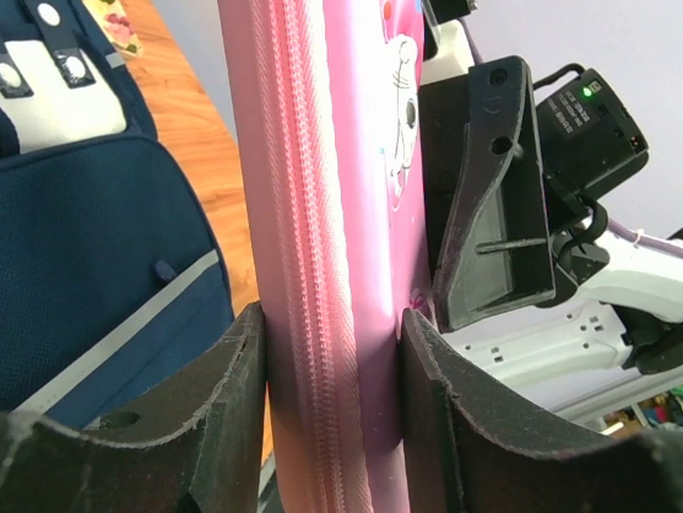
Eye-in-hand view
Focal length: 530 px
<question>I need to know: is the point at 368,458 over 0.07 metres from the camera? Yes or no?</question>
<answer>yes</answer>
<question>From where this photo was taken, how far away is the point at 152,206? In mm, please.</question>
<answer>341 millimetres</answer>
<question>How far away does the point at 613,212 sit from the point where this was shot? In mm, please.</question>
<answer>753 millimetres</answer>
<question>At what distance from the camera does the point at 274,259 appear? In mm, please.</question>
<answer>117 millimetres</answer>
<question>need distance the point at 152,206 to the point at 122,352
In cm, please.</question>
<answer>10.7 centimetres</answer>
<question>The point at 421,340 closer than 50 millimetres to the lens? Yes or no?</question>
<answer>no</answer>
